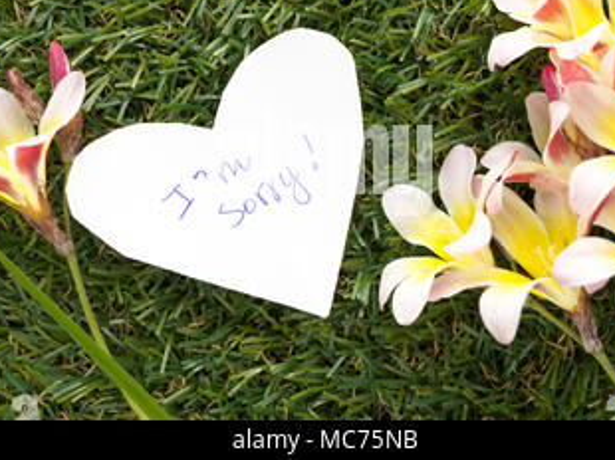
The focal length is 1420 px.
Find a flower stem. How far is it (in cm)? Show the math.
Position in the image: (84, 296)
Edges: (66, 165), (141, 419)
Span in the image = √((141 - 66)² + (419 - 165)²) = 265 px
Actual span ≈ 7.4 cm
Distance = focal length × actual span / span in the image = 1420 × 7.4 / 265 = 39.7 cm
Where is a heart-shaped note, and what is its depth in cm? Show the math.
Position in the image: (241, 179)
Edges: (106, 242), (362, 119)
Span in the image = √((362 - 106)² + (242 - 119)²) = 284 px
Actual span ≈ 8.0 cm
Distance = focal length × actual span / span in the image = 1420 × 8.0 / 284 = 40.0 cm
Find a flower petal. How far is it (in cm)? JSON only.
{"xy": [598, 262], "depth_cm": 35.2}
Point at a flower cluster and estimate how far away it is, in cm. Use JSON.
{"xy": [10, 147], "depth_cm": 38.6}
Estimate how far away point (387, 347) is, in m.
0.407
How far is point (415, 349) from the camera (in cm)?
40.6
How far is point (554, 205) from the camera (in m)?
0.381
